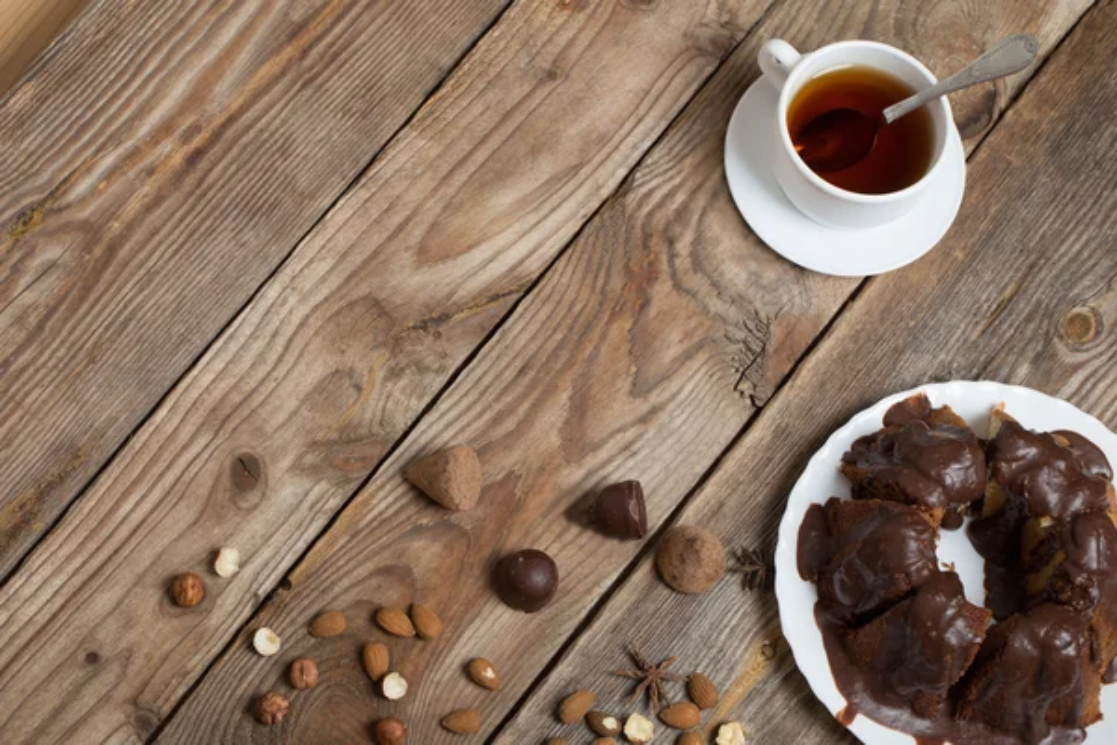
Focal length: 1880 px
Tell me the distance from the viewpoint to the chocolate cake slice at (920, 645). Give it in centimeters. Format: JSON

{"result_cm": 103.4}

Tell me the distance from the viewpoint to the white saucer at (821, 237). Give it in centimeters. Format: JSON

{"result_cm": 112.1}

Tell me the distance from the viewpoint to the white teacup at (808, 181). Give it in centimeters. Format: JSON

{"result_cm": 107.1}

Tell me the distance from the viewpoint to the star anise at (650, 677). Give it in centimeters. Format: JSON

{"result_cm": 109.8}

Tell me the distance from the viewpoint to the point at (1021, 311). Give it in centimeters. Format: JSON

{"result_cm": 114.2}

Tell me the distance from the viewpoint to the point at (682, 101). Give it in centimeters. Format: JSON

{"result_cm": 114.9}

